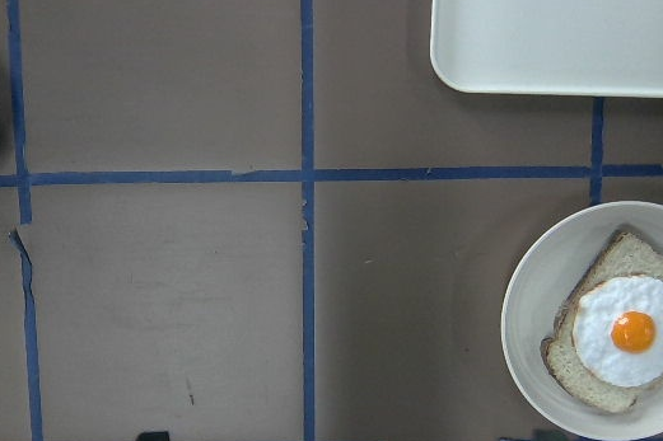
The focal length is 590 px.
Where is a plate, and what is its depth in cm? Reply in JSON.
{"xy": [560, 257], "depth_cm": 49.2}
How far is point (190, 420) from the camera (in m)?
0.518
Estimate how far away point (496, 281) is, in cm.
50.1
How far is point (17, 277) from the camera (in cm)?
50.7
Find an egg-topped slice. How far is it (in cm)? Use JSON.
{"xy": [629, 324], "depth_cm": 47.0}
